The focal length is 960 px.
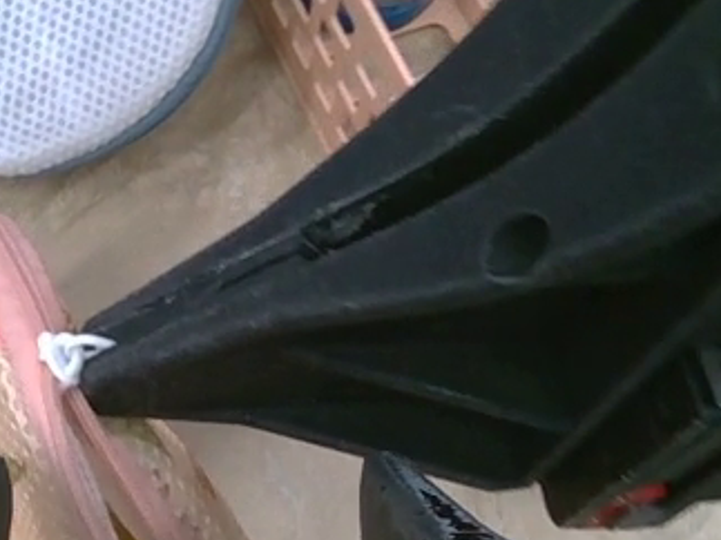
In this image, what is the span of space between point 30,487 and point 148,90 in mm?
194

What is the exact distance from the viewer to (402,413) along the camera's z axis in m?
0.166

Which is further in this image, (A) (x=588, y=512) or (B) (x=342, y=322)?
(A) (x=588, y=512)

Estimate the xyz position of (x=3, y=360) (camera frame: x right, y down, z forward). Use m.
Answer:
(-0.058, 0.015, 0.150)

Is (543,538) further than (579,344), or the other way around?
(543,538)

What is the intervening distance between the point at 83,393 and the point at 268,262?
39 mm

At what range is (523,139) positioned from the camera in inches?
5.22

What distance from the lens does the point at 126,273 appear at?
0.353 metres

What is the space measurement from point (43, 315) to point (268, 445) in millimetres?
189

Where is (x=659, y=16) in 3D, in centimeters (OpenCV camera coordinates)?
(3.4, -3.0, 12.0)

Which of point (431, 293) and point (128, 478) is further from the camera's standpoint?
point (128, 478)

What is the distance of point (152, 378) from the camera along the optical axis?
0.151 meters

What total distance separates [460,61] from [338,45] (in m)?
0.210

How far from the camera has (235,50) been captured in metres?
0.398

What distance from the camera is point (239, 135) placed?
0.384m

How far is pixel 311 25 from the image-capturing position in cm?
35.8

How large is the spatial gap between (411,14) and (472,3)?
0.026 meters

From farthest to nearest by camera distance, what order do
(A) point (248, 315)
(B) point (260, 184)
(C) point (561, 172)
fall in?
(B) point (260, 184) > (A) point (248, 315) > (C) point (561, 172)

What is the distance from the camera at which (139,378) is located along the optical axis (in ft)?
0.495

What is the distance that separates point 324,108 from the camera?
374 mm

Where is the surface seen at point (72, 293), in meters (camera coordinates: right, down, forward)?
(-0.107, 0.009, 0.346)

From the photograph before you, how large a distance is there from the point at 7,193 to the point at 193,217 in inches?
2.82

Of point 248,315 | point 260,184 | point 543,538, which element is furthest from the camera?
point 260,184
